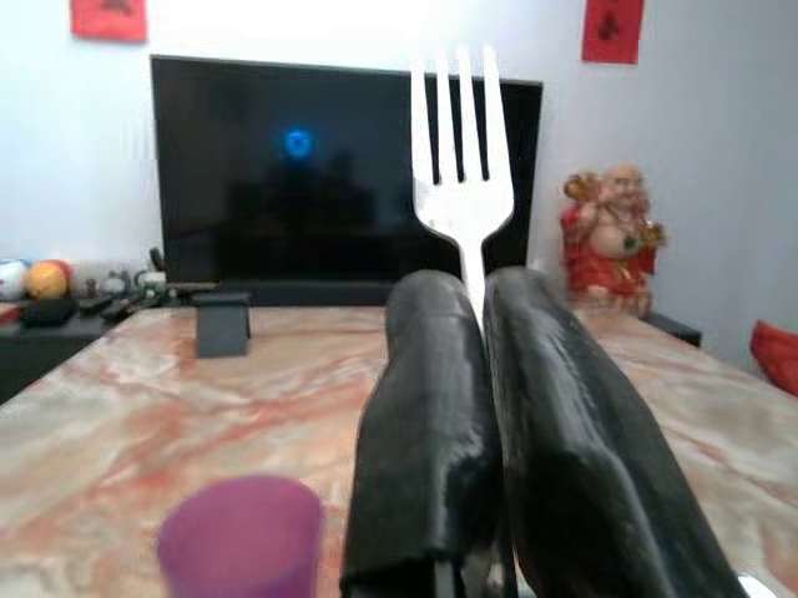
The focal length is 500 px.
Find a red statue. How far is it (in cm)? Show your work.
Pixel: (611, 237)
Edge pixels: (565, 245), (665, 237)
Apparent span = sqrt((665 - 565)^2 + (245 - 237)^2) = 100 px
Physical span: about 30.2 cm
Depth = focal length * physical span / apparent span = 500 * 30.2 / 100 = 151.0 cm
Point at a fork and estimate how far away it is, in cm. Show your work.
Pixel: (464, 212)
Edge pixels: (414, 191), (512, 185)
Apparent span = sqrt((512 - 414)^2 + (191 - 185)^2) = 98 px
Physical span: about 2.5 cm
Depth = focal length * physical span / apparent span = 500 * 2.5 / 98 = 12.8 cm
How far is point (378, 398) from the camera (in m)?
0.070
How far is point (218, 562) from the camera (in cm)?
23.9
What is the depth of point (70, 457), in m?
0.438
